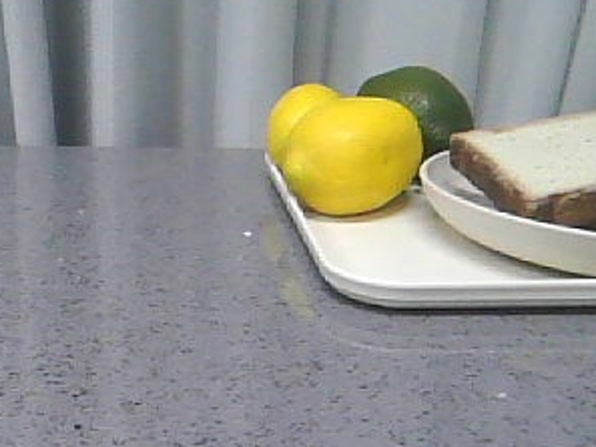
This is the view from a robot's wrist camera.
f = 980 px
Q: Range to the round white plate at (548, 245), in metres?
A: I'd say 0.431 m.
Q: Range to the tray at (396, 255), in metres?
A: I'd say 0.480 m.
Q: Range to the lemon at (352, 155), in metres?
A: I'd say 0.509 m.
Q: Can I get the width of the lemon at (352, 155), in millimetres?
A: 74 mm or so.
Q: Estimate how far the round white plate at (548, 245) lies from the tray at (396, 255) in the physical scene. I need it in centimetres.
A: That's roughly 7.3 cm.
